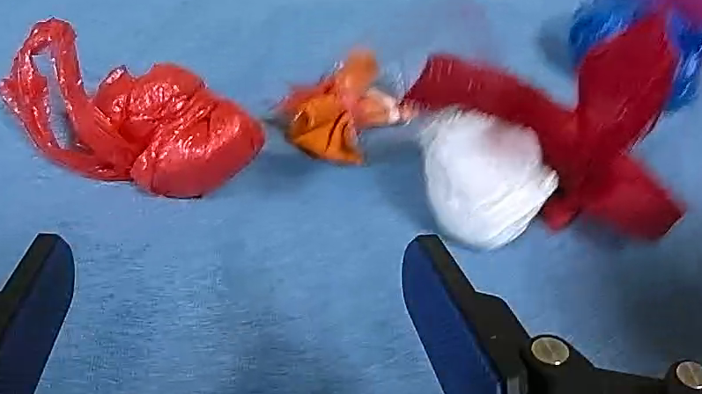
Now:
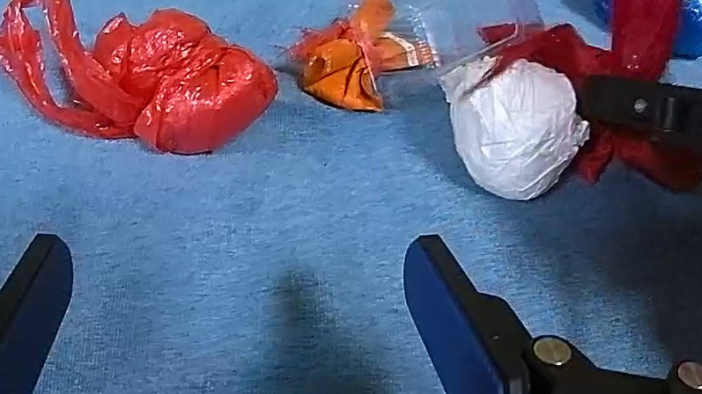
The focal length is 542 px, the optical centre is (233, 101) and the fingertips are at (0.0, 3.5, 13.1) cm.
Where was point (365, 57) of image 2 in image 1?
[348, 112]
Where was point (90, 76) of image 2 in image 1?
[91, 122]
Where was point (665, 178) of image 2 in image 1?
[631, 228]
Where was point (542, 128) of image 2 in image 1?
[510, 179]
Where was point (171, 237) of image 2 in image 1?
[161, 271]
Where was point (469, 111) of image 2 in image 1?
[443, 163]
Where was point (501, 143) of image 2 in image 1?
[470, 193]
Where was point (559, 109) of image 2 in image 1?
[529, 161]
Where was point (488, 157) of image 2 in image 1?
[457, 206]
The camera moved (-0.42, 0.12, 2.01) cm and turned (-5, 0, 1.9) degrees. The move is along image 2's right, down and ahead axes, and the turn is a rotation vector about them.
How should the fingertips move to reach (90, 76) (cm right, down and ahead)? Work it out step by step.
In image 1: (91, 122)
Lens distortion: small
Corrected for the turn = (91, 122) rotated by (5, 0, -1.9) degrees = (91, 79)
Parallax in y = 79 − 76 = 3 px, too small to triangulate
Estimated depth ≈ 21.8 cm
Right of the camera = (x − centre x) × depth / focal length = (90 − 233) × 21.8 / 542 = -5.8 cm
Down from the camera = (y − centre y) × depth / focal length = (76 − 101) × 21.8 / 542 = -1.0 cm
From the fingertips = (right, down, depth) − fingertips = (-5.8, -1.0, 21.8) − (0.0, 3.5, 13.1) = (-5.8, -4.5, 8.7) cm
Would the fingertips close on that exact spot? no
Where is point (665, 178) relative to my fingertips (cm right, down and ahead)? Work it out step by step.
In image 1: (631, 228)
Lens distortion: too large to triangulate
Estimated depth ≈ 17.8 cm
Right of the camera ≈ 18.8 cm
Down from the camera ≈ 3.4 cm
From the fingertips = (right, down, depth) − fingertips = (18.8, 3.4, 17.8) − (0.0, 3.5, 13.1) = (18.8, -0.1, 4.7) cm
Would the fingertips close on that exact spot? no
